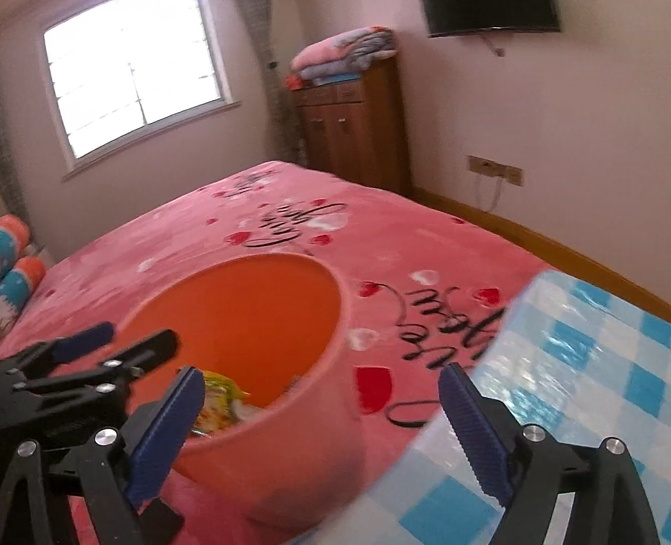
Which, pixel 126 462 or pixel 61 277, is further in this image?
pixel 61 277

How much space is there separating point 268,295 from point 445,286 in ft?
1.20

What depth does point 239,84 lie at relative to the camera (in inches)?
86.70

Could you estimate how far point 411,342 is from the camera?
18.77 inches

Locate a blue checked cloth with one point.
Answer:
[609, 407]

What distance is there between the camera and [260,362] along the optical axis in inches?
13.25

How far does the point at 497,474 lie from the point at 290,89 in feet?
8.51

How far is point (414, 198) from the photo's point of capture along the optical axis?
209.3 cm

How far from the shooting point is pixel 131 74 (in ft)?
5.83

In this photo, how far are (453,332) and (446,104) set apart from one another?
1.50 meters

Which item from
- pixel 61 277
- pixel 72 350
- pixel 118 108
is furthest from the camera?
pixel 118 108

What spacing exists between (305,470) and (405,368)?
0.900ft

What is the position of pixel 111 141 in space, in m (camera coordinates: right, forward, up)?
(-1.732, 1.903, 1.048)

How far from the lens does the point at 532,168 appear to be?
125.8 cm

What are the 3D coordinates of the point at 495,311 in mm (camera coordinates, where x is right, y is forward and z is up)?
(267, 484, -62)

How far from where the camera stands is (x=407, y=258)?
0.64 meters

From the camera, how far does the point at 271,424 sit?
0.15 meters

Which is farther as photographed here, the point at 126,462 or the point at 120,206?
the point at 120,206
